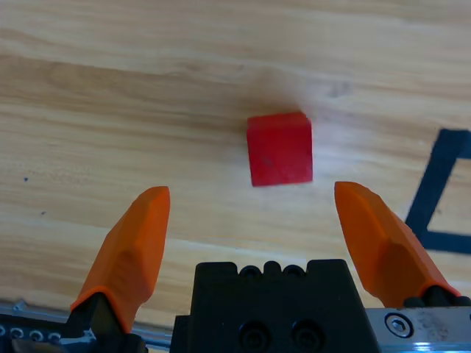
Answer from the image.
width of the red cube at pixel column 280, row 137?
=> 3.9 cm
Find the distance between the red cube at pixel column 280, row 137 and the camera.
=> 17.7 cm
